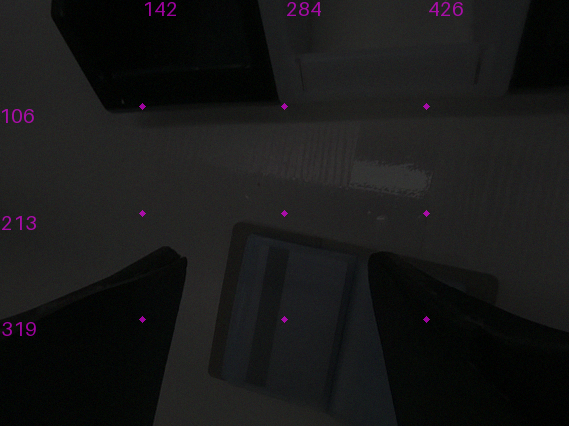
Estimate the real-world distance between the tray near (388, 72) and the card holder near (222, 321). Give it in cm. 18.3
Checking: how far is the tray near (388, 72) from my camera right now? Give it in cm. 21.1
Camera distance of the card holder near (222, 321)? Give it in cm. 26.6
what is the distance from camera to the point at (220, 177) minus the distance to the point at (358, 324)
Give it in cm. 4.2
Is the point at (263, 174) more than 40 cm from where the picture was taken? no
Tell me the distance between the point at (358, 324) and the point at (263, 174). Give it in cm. 11.2
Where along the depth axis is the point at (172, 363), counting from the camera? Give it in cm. 27.5
